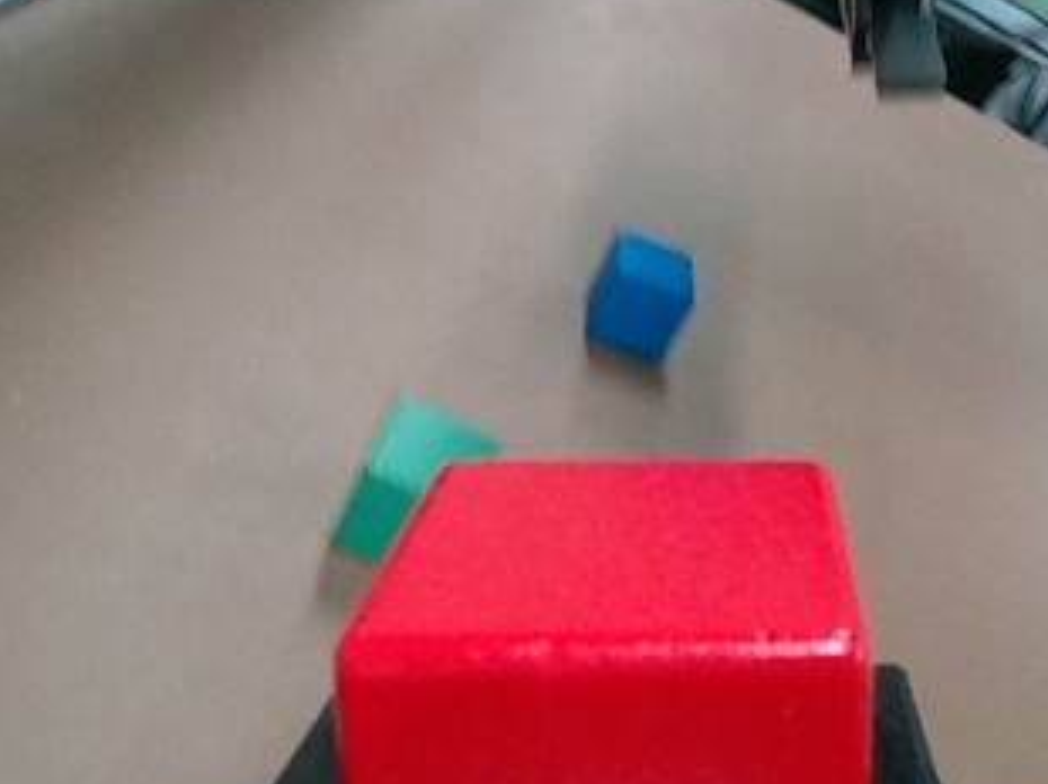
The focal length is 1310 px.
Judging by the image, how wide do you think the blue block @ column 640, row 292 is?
5.7 centimetres
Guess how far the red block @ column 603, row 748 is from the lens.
11.7 centimetres
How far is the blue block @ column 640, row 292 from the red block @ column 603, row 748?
62.0 centimetres
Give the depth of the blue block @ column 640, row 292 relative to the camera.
73.6 centimetres
